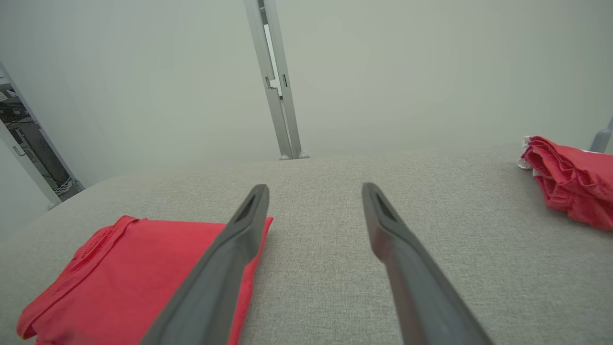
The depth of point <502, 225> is 250 mm.
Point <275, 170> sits 449 mm from the camera.
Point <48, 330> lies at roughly 180 mm from the camera.
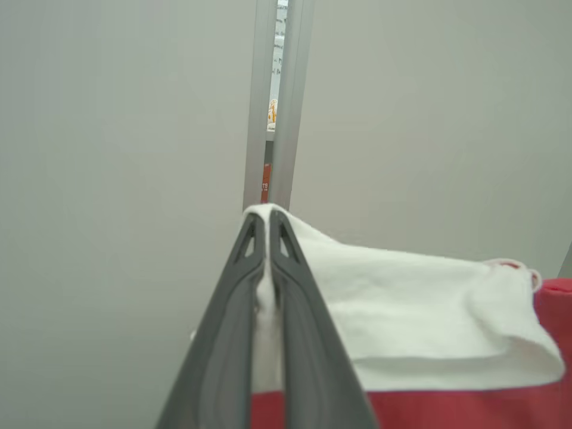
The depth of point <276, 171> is 486 mm.
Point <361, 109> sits 501 mm from the camera.
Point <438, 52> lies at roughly 519 mm from the camera.
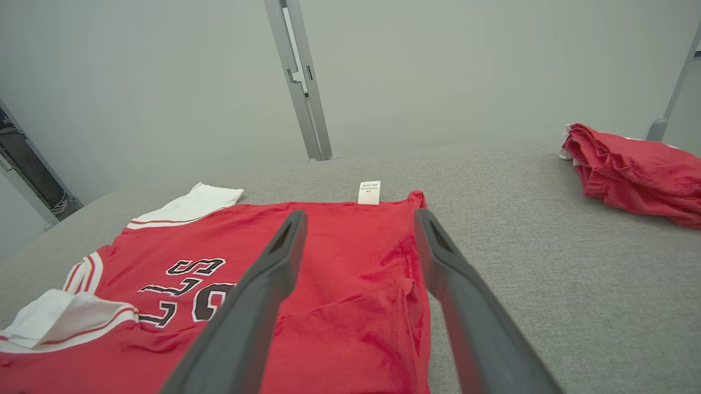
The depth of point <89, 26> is 696 mm.
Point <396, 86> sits 719 mm from the camera.
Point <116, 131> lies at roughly 862 mm from the camera.
